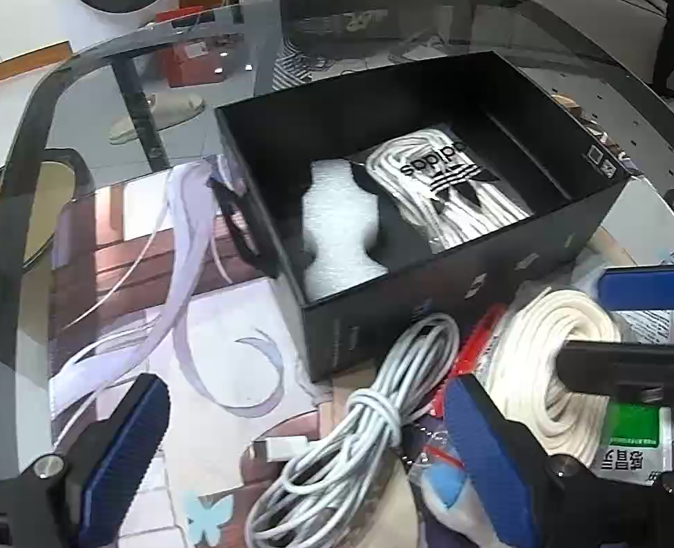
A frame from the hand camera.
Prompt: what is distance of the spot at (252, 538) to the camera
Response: 13.5 cm.

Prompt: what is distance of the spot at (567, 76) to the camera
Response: 38.7 cm.

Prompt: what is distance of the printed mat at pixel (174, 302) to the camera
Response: 20.9 cm.

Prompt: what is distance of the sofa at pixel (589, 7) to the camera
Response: 93.1 cm.

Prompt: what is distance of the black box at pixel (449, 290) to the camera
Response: 16.6 cm.

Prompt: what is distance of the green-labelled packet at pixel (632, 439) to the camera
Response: 16.4 cm.

